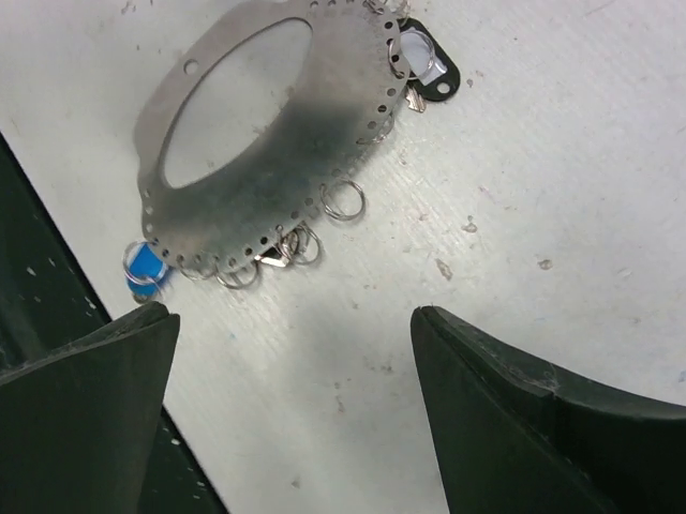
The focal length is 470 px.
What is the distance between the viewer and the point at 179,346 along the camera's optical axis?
23.8 cm

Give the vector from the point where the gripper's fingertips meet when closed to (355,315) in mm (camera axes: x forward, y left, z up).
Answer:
(80, -22, -10)

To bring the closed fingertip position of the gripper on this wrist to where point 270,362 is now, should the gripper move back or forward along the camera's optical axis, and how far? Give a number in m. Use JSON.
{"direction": "forward", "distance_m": 0.083}

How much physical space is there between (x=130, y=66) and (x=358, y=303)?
0.188 metres

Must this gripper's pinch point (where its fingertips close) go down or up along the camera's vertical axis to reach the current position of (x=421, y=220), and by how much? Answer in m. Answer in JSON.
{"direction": "up", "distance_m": 0.036}

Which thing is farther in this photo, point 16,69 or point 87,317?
point 16,69

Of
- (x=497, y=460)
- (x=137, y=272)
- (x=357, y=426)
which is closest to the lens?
(x=497, y=460)

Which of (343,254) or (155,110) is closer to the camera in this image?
(343,254)

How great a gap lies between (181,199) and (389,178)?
11.1 centimetres

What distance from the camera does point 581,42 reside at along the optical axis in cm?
22.9

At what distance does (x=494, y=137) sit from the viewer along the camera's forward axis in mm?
229

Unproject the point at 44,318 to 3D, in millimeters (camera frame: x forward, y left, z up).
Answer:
(249, 169, -35)

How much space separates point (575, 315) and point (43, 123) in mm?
305

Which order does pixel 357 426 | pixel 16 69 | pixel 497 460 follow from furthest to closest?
pixel 16 69
pixel 357 426
pixel 497 460

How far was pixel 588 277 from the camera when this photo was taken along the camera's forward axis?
218 mm

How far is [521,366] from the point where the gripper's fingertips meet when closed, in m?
0.075

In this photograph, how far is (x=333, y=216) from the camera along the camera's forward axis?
23.4 cm

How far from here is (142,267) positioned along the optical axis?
244mm

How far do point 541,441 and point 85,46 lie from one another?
306 millimetres

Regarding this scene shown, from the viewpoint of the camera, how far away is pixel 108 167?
0.830 feet

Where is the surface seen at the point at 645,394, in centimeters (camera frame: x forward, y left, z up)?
(21.1, -13.0, -5.9)

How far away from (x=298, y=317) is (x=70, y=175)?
0.520 ft

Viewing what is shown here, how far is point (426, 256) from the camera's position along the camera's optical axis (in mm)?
227

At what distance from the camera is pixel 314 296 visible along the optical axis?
23.2cm

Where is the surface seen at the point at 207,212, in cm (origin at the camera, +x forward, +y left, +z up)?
(24.2, 7.2, 2.4)

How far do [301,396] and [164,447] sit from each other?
0.079 m

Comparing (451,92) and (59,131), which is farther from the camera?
(59,131)
